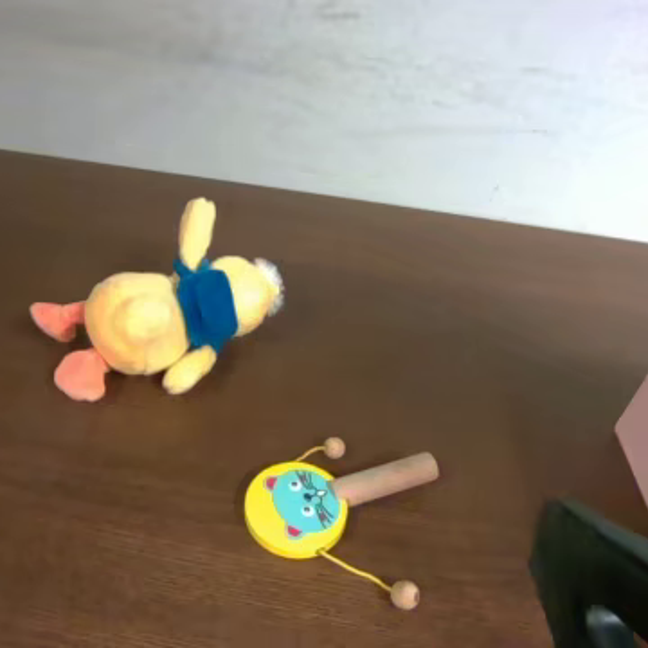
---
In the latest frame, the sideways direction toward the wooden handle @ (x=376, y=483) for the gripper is right.
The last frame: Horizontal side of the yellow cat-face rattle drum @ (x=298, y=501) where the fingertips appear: left
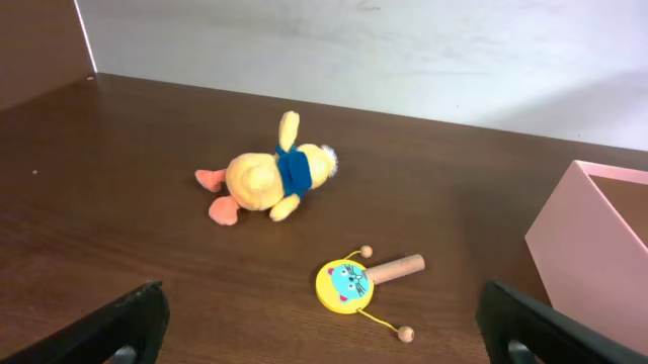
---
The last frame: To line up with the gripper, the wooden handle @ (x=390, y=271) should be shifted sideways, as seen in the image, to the left.
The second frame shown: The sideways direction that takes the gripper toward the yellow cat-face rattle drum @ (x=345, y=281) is right.
